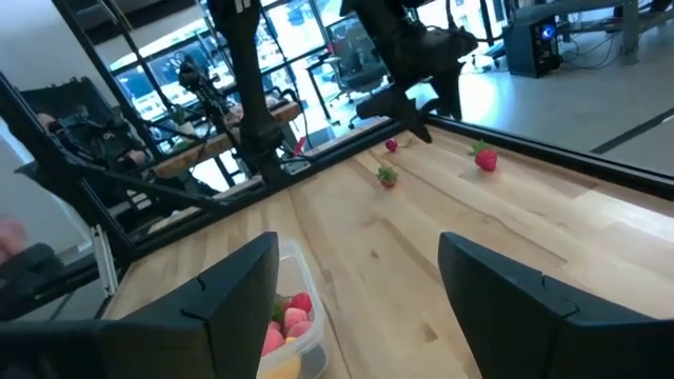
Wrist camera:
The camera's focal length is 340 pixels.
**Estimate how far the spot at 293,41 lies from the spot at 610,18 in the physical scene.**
That's roughly 275.3 centimeters.

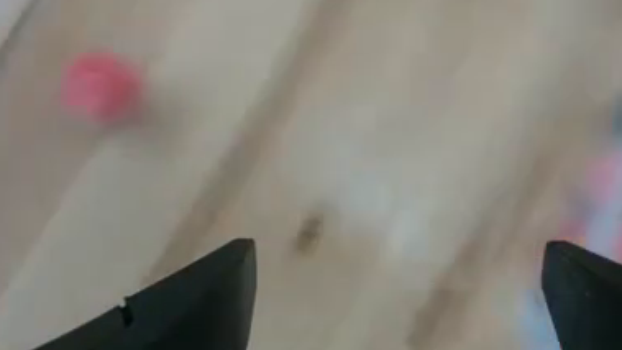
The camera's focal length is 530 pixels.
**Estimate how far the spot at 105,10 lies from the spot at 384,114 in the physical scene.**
That's roughly 12.4 centimeters.

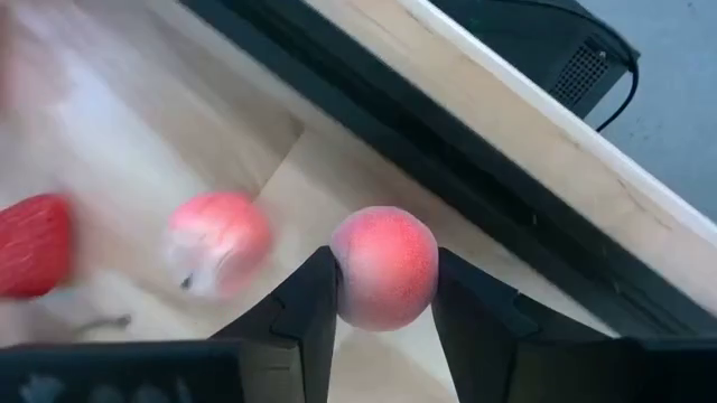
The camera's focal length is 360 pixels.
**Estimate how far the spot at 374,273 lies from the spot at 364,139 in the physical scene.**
That's roughly 4.2 centimeters.

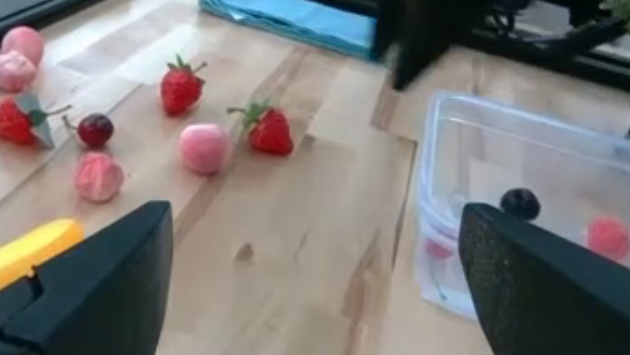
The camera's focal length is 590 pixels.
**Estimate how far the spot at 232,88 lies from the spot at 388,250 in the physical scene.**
That's roughly 22.1 centimeters.

